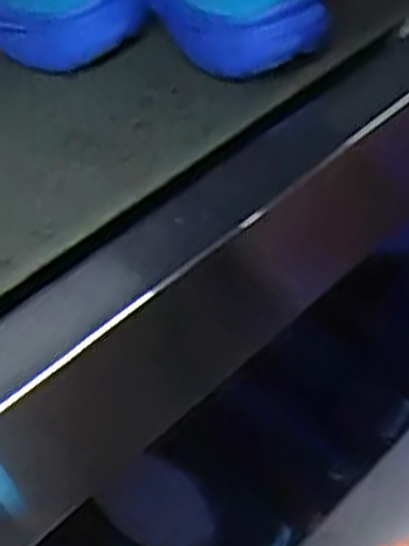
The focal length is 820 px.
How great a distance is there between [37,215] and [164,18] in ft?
0.571

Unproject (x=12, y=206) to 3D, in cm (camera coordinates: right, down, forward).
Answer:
(-9.9, -3.4, 42.2)

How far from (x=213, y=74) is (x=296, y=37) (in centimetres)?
5.5

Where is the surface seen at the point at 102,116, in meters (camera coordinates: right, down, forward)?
(-0.059, -0.090, 0.471)

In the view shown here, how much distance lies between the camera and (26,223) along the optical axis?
0.410m

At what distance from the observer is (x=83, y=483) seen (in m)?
0.765

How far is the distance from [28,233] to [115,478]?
428 mm

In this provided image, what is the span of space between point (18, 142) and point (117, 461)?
41.1cm

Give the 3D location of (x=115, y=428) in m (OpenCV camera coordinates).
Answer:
(-0.087, 0.151, 0.796)

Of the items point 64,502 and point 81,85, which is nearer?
point 81,85

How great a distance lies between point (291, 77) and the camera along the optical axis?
478 millimetres

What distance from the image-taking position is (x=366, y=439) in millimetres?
870

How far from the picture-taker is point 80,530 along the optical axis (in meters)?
0.712

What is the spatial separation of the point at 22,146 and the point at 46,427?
1.253 ft

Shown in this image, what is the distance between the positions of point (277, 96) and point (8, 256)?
181mm

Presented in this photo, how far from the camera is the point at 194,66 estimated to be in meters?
0.496

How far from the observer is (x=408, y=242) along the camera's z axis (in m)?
0.920

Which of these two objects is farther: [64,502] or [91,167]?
[64,502]

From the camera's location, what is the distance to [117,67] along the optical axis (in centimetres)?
50.7

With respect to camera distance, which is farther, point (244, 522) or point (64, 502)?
point (244, 522)

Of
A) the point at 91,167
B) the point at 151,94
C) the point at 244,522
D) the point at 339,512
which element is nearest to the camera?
the point at 91,167

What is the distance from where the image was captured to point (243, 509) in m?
0.865

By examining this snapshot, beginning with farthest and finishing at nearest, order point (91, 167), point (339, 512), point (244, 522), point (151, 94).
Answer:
point (244, 522), point (339, 512), point (151, 94), point (91, 167)
